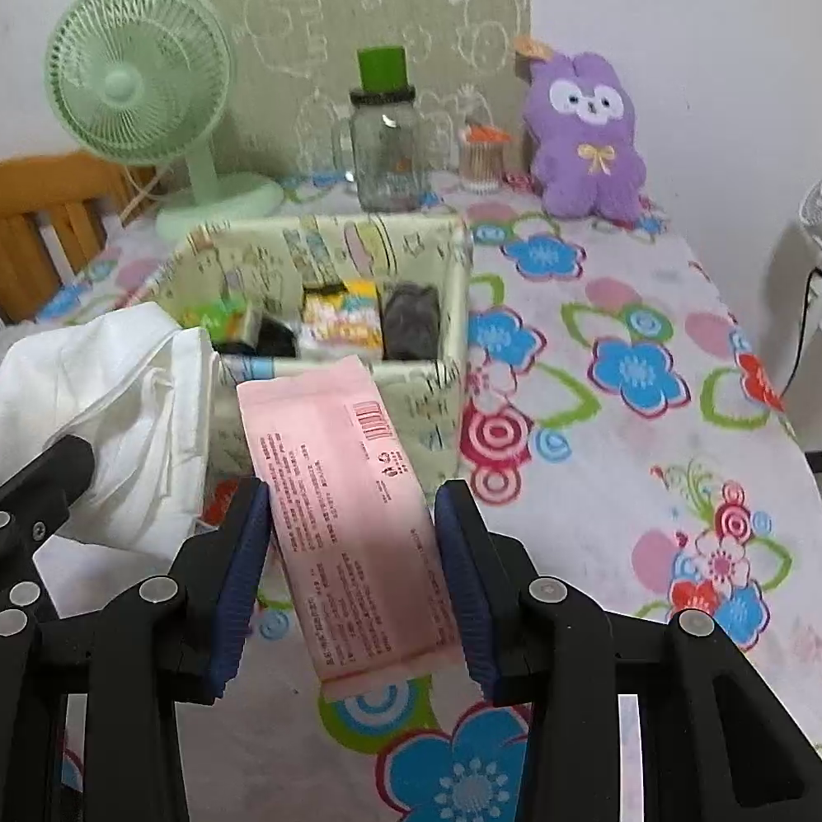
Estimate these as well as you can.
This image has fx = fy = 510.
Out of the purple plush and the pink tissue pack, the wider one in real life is the purple plush.
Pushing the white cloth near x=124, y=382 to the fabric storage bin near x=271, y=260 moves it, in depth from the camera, farther
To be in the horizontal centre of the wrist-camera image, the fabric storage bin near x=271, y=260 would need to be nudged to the right.
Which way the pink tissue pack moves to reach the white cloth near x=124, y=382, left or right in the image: left.
